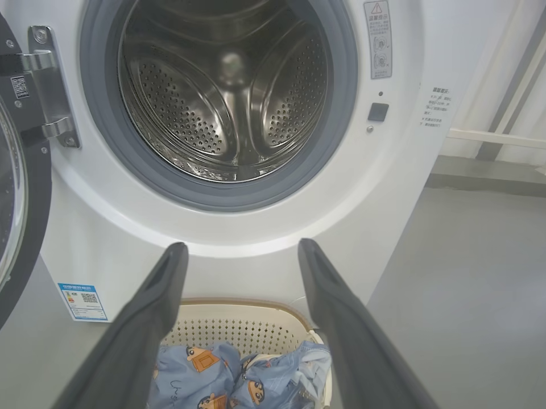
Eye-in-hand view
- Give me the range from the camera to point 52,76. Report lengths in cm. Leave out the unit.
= 27.7
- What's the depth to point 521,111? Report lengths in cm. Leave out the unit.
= 121.6
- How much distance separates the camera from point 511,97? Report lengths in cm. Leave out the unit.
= 118.9
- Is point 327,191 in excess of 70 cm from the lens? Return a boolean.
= false
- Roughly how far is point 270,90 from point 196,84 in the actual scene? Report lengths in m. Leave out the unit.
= 0.162
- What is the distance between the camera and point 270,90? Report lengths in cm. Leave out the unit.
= 62.2
